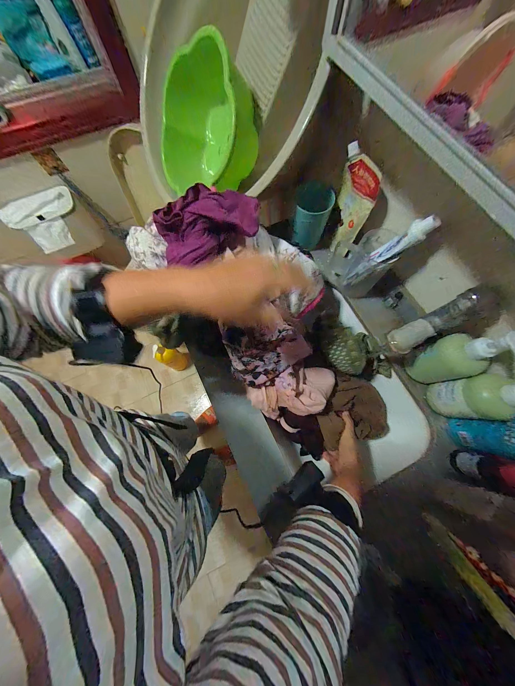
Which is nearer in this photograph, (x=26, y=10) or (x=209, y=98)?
(x=209, y=98)

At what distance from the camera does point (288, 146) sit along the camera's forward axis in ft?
1.185

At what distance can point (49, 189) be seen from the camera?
907mm

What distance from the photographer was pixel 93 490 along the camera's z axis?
0.153 meters

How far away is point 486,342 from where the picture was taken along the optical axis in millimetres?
323

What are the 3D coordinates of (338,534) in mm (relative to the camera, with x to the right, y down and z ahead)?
(99, 233, 267)

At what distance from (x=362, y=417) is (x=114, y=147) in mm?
1203

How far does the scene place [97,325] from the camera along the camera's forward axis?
0.800 feet

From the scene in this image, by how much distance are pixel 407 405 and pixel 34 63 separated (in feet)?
5.310

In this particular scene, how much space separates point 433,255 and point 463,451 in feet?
1.190

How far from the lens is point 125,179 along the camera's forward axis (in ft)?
3.099

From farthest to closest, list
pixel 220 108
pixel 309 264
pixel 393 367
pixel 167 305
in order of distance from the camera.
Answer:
1. pixel 220 108
2. pixel 393 367
3. pixel 309 264
4. pixel 167 305

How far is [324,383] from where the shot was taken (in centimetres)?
43.6

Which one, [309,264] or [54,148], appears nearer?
[309,264]

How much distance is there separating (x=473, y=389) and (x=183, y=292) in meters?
0.459

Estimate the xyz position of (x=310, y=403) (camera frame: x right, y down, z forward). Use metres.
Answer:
(0.097, 0.110, 0.398)

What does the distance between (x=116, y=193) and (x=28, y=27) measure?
0.487 m

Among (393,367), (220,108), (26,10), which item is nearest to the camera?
(393,367)

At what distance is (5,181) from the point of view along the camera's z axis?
0.863 meters

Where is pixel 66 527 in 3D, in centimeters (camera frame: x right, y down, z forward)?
(-11.3, 10.9, 12.9)

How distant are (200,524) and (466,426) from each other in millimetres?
514

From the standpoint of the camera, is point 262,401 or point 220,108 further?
point 220,108

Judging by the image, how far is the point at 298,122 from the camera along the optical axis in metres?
0.350
